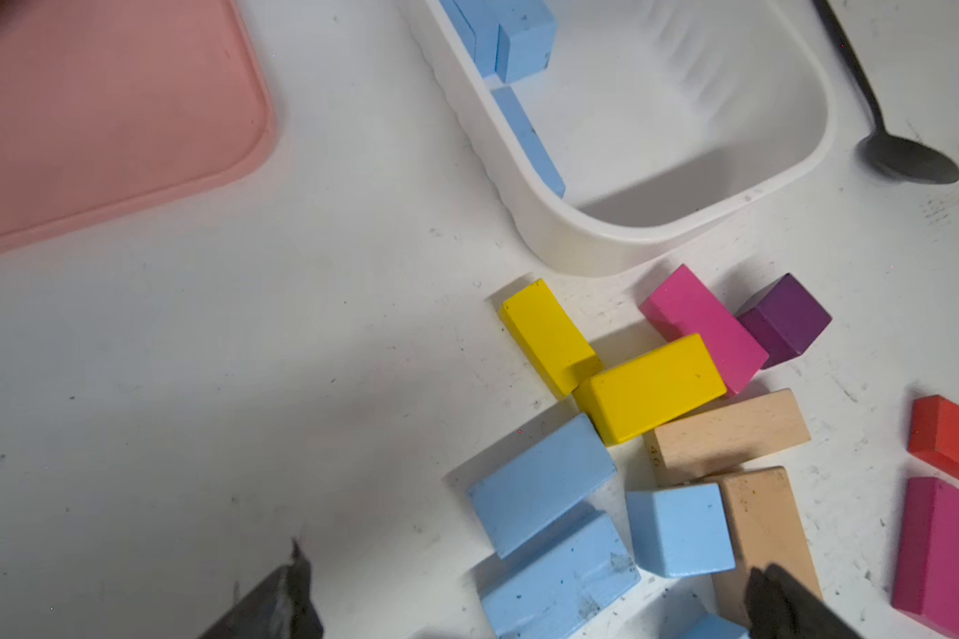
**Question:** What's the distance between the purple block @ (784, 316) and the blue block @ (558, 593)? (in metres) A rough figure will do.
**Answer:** 0.15 m

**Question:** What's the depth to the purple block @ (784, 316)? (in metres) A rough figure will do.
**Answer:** 0.22 m

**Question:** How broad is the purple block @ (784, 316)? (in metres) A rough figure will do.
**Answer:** 0.03 m

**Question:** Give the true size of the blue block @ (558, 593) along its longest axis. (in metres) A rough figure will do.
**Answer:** 0.06 m

